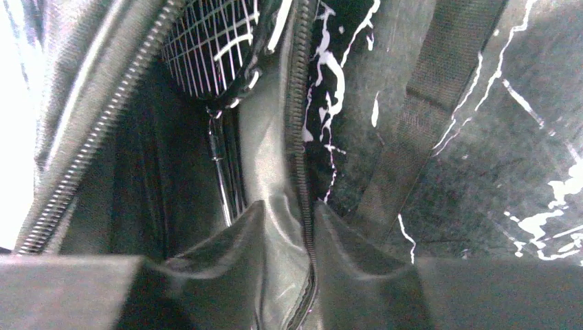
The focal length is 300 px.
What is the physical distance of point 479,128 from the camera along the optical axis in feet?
0.33

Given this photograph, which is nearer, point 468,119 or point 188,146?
point 468,119

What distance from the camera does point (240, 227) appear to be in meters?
0.10

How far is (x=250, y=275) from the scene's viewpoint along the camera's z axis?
90 mm

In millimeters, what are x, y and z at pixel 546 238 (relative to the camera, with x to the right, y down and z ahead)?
(85, 23, 97)

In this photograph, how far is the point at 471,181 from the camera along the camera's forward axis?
108mm

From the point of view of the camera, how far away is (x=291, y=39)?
120 mm

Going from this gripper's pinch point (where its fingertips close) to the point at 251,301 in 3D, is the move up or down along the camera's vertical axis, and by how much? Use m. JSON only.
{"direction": "down", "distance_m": 0.021}

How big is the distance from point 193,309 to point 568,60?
11.4cm

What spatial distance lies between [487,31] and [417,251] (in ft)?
0.29

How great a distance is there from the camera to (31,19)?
10.17 inches

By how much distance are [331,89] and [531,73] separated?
7.1 centimetres

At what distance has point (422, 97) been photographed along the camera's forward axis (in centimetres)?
11.0

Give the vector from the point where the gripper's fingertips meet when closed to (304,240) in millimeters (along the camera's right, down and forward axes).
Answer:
(8, 20, 16)

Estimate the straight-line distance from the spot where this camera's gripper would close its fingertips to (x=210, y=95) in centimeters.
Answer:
8.0

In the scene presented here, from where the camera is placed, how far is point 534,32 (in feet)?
0.28

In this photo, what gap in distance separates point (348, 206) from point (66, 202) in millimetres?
112

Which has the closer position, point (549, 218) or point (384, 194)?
point (549, 218)

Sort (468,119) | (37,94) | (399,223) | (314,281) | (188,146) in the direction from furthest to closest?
(37,94), (188,146), (314,281), (399,223), (468,119)

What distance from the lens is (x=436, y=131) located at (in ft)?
0.36

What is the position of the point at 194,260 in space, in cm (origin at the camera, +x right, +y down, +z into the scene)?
(-2.4, 2.3, 7.3)

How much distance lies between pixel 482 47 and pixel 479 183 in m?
0.05

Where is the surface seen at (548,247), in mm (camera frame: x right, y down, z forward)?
(85, 26, 98)

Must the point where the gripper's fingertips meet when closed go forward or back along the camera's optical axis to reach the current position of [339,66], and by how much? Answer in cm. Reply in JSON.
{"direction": "back", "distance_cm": 2.0}

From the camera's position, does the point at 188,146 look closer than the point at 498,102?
No

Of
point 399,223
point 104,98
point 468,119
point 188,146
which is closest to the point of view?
point 104,98

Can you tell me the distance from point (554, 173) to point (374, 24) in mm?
79
